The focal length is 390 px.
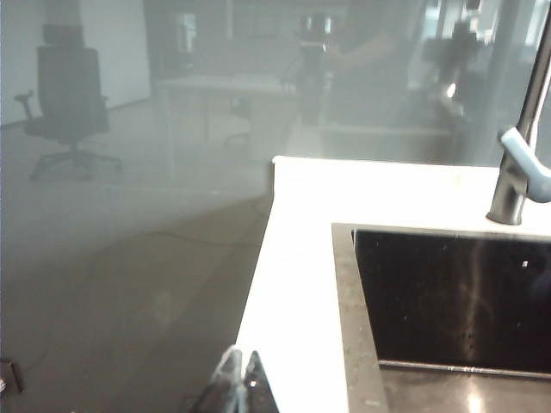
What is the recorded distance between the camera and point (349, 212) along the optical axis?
0.56m

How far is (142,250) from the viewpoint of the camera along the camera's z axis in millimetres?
713

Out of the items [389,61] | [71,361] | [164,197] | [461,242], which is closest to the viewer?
[461,242]

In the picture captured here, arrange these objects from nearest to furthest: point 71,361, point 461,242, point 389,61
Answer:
point 461,242 < point 389,61 < point 71,361

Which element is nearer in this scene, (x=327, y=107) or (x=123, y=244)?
(x=327, y=107)

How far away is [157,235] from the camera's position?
2.295 ft

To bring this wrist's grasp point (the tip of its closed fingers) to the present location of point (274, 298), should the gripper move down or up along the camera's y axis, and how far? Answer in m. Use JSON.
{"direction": "down", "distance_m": 0.044}

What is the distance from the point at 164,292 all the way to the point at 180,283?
3.9 cm

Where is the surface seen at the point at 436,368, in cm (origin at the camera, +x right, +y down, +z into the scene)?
(21.9, 22.9, 55.8)

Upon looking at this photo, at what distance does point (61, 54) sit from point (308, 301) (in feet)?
1.80

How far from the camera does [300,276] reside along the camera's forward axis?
0.39 m

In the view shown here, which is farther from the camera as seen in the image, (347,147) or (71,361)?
(71,361)

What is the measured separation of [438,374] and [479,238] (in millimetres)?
207

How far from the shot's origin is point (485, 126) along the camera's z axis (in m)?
0.59

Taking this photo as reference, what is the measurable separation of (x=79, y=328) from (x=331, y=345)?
0.68m

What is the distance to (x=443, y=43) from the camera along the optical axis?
0.56 m

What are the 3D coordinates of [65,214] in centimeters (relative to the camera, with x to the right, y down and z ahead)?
(-38.9, 1.3, 70.3)

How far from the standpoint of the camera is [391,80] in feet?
1.90

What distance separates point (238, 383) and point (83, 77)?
65.5 cm

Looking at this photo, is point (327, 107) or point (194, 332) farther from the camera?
point (194, 332)

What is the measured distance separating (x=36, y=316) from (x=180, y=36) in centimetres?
61.8

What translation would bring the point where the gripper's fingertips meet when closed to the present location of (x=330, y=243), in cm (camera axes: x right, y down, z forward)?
(6.5, 0.5, 36.9)

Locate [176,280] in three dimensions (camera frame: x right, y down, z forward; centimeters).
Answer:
(-19.9, 13.5, 72.9)

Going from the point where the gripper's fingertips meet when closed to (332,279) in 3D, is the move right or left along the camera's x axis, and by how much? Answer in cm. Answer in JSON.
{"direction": "right", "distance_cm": 5.9}

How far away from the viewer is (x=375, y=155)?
24.41 inches

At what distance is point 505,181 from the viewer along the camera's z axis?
0.52m

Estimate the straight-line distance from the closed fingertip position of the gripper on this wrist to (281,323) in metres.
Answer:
0.23
